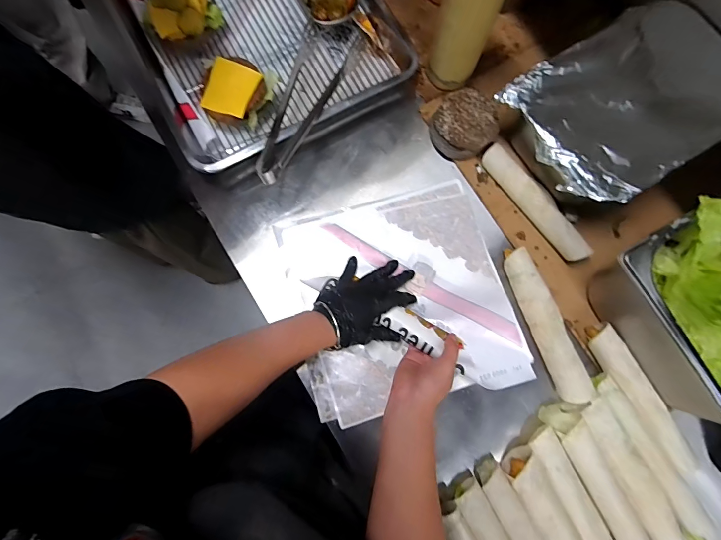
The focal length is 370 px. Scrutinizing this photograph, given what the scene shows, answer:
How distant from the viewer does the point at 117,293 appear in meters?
1.366

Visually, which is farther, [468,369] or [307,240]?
[307,240]

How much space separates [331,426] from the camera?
51.7 centimetres

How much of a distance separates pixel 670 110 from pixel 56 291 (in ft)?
5.615

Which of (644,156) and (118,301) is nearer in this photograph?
(644,156)

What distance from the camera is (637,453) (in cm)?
48.7

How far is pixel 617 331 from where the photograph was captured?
0.514 meters

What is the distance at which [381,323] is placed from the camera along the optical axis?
1.707 ft

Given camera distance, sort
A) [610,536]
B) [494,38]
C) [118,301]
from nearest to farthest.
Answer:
[610,536], [494,38], [118,301]

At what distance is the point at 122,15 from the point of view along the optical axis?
597 mm

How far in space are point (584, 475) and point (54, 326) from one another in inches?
62.54

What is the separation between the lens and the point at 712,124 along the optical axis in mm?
488

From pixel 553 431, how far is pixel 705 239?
29.6 centimetres

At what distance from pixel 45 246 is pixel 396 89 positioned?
4.536 ft

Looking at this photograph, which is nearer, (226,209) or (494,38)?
(226,209)

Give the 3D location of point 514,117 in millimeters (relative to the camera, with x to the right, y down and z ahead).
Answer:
(236, -234, 569)

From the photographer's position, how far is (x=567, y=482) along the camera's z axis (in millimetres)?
480

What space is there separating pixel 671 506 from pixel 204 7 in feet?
3.204

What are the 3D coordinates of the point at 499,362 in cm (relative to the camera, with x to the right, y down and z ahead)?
(19.3, 12.8, 51.6)

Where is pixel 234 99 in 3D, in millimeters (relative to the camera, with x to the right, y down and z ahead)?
(-185, -251, 545)

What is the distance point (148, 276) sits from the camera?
4.567ft

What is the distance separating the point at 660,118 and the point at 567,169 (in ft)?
0.503

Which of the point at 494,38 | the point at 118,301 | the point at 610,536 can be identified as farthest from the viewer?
the point at 118,301
